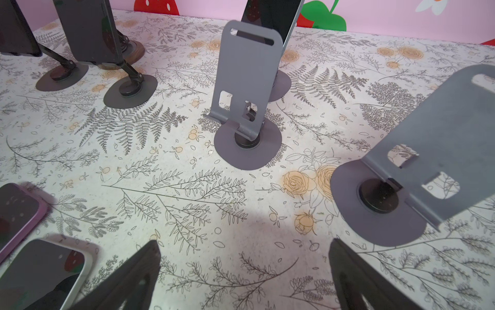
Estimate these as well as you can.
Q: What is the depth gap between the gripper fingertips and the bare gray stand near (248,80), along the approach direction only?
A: I'd say 10.1 cm.
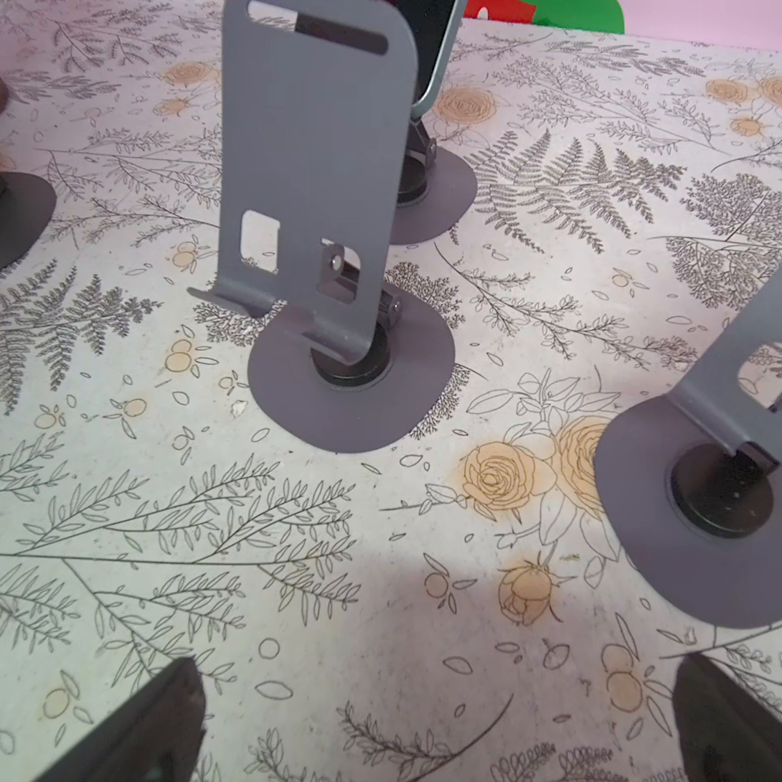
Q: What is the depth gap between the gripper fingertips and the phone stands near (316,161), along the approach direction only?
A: I'd say 8.7 cm.
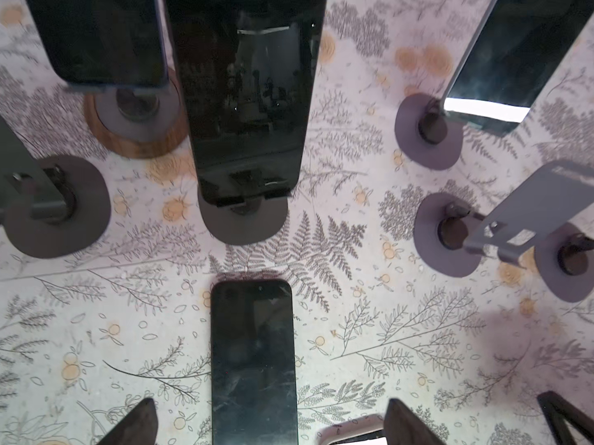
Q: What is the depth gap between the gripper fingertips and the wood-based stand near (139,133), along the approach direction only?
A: I'd say 20.5 cm.
